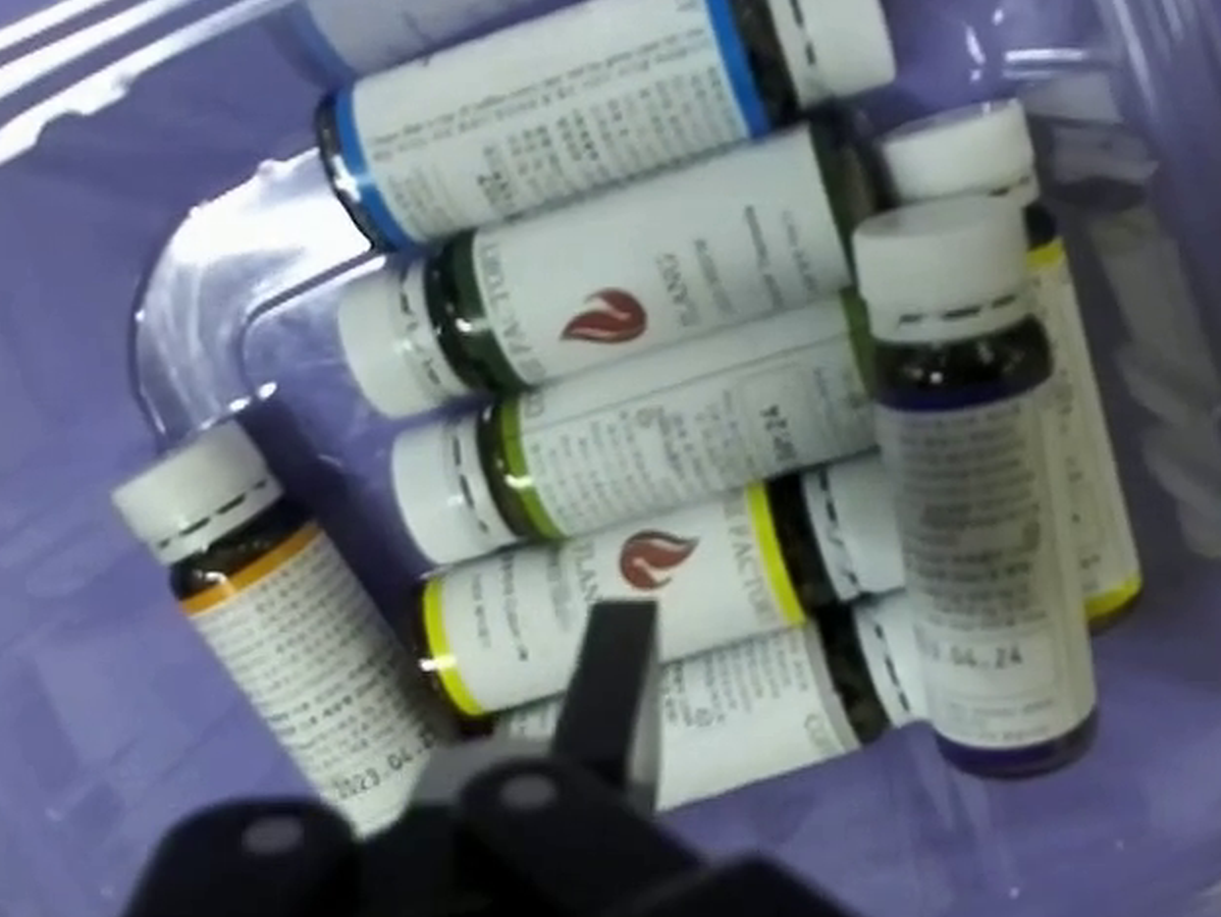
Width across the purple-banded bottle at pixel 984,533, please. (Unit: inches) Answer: about 0.9in
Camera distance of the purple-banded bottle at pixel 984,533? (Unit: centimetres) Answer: about 18.8cm
